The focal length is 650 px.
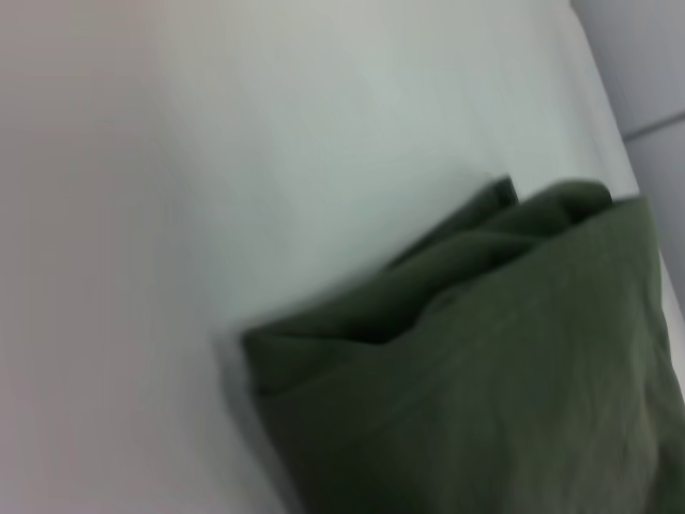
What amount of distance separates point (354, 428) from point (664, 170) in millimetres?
607

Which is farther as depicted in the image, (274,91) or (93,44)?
(274,91)

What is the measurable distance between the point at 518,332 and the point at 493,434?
0.037m

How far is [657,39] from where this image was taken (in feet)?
2.150

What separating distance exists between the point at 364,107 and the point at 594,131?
37.6 cm

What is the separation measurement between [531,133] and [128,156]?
0.332m

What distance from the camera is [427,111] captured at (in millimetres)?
324

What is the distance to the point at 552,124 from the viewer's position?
0.485m

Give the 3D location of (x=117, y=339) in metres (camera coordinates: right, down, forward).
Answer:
(-0.051, 0.018, 0.154)

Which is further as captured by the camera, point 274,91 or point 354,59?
point 354,59

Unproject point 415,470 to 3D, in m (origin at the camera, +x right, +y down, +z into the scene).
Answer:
(0.021, 0.054, 0.169)

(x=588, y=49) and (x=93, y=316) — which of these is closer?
(x=93, y=316)

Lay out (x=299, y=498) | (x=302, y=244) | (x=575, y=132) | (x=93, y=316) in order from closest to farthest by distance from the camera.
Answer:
(x=93, y=316) < (x=299, y=498) < (x=302, y=244) < (x=575, y=132)

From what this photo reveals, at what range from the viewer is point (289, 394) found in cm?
16.6

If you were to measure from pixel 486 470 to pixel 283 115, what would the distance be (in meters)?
0.134

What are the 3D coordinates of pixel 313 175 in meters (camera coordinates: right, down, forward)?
(-0.008, -0.031, 0.232)

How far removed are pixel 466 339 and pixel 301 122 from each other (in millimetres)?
100

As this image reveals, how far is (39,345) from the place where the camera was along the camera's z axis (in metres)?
0.139

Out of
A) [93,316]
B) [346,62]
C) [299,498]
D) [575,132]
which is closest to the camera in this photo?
[93,316]

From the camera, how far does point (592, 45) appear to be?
27.17 inches

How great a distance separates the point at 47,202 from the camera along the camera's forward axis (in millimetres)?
150

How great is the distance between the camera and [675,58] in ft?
2.121

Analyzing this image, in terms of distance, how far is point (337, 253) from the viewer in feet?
0.755
